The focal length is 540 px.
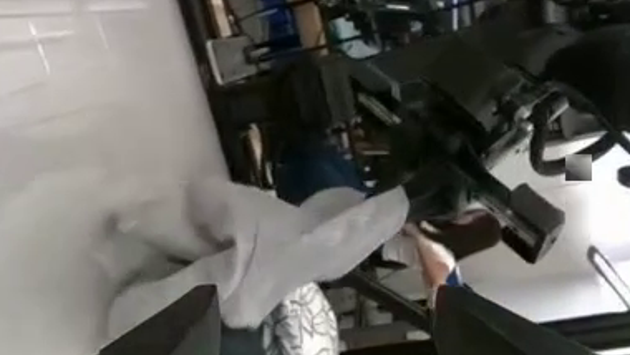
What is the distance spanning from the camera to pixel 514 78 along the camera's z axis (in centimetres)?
32.5

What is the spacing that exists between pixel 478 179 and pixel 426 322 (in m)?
0.369

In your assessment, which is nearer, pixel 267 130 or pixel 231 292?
pixel 231 292

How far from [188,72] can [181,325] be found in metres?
0.553

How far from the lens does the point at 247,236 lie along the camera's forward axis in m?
0.349

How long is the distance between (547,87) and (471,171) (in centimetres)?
7.5

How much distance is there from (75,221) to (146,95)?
0.176m

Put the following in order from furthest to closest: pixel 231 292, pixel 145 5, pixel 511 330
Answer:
pixel 145 5 > pixel 231 292 > pixel 511 330

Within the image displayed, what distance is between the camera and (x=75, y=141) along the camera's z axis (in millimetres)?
363

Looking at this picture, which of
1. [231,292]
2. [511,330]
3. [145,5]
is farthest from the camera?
[145,5]

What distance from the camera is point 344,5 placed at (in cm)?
206.8

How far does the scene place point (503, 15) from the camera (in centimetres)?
42.5

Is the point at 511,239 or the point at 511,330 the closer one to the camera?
the point at 511,330

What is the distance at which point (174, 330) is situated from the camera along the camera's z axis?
81 millimetres

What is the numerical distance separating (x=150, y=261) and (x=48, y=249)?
0.116 metres

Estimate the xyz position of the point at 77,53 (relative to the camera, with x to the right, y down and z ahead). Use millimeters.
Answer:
(-175, -91, 390)

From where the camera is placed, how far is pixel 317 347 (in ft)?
1.481

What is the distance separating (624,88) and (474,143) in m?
0.087

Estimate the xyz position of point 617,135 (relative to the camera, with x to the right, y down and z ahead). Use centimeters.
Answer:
(18.3, -2.5, 34.1)

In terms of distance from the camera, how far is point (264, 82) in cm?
63.4

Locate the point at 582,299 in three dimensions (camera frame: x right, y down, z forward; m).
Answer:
(2.050, 0.942, 4.187)

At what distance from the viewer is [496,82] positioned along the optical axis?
327 millimetres

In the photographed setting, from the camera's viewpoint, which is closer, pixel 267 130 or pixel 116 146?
pixel 116 146
